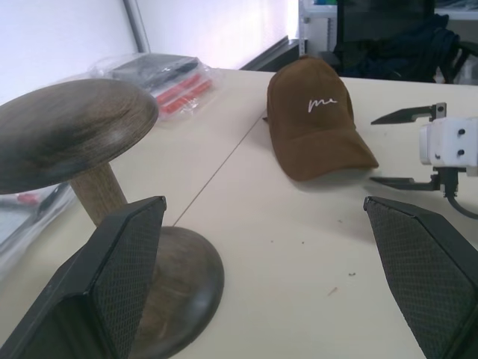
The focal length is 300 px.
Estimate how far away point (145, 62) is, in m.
0.677
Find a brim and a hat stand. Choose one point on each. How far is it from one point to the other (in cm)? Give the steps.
Brim: pixel (314, 155), depth ≈ 39.7 cm
Hat stand: pixel (63, 131), depth ≈ 14.9 cm
Offset across the image ≈ 19.2 cm
Depth offset = 39.7 - 14.9 = 24.8 cm
Straight-line distance = √(offset across the image² + depth offset²) = √(19.2² + 24.8²) = 31.4 cm
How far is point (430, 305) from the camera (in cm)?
6.9
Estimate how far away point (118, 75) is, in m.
0.633
